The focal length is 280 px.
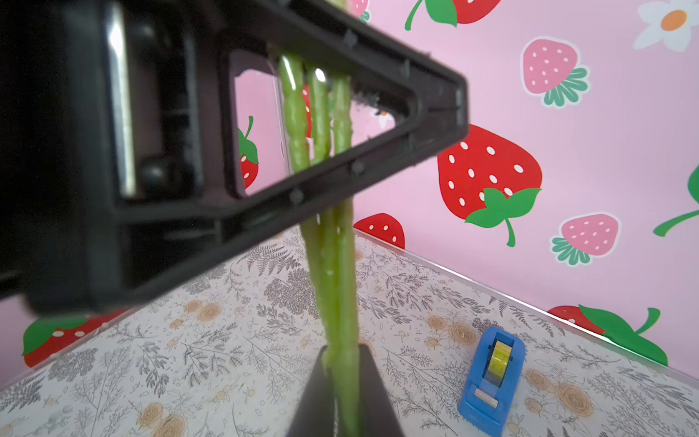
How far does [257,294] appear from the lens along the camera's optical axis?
0.554m

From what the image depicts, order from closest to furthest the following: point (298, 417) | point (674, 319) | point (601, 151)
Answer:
point (298, 417)
point (601, 151)
point (674, 319)

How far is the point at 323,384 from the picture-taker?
0.253ft

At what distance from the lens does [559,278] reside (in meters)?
0.488

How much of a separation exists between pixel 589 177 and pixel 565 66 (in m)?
0.149

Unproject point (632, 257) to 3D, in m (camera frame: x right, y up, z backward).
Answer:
(0.406, -0.051, -0.413)

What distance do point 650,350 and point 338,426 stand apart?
0.604 m

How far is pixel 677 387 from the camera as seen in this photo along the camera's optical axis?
1.303ft

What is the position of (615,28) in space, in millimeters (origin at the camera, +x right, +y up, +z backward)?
(319, 213, -331)

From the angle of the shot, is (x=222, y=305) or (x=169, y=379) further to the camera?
(x=222, y=305)

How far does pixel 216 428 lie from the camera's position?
36.9 centimetres

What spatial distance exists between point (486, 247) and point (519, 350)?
19.8 centimetres

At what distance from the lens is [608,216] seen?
0.411 m

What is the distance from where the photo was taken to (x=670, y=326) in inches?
16.45

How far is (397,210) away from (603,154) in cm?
36.0

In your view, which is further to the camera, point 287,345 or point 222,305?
point 222,305

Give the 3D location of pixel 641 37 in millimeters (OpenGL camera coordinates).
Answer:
(340, 197, -322)

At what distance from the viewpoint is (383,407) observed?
0.070 m

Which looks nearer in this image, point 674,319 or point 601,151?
point 601,151

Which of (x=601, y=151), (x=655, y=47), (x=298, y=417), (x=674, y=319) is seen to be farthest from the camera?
(x=674, y=319)

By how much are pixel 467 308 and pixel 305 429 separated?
20.15 inches

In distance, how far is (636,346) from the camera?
45.5cm

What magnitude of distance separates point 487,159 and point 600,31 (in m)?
0.200
